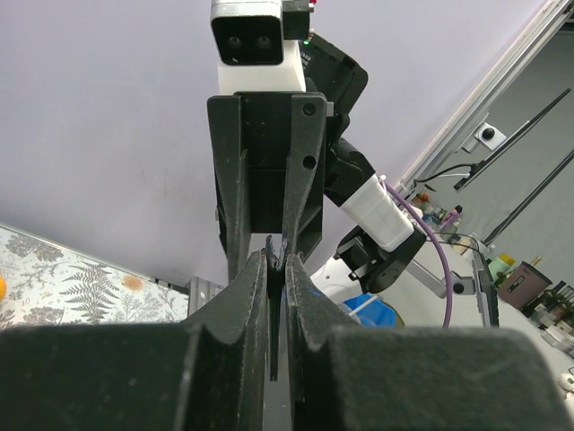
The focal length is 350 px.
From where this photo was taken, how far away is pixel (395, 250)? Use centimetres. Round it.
52 centimetres

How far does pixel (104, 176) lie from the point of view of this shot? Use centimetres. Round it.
67 centimetres

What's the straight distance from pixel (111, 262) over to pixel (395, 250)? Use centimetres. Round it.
60 centimetres

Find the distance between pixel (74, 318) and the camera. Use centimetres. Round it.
57 centimetres

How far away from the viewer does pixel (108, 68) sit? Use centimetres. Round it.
58 centimetres

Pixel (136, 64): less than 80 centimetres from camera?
yes

